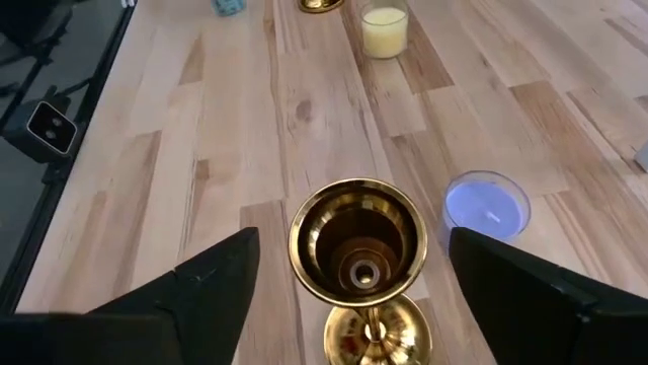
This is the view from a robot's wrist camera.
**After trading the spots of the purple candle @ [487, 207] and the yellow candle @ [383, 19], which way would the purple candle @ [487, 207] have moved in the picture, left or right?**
Left.

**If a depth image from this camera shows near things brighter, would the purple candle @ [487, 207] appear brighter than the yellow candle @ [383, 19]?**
Yes.

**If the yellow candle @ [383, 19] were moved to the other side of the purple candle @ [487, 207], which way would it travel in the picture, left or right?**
Right.

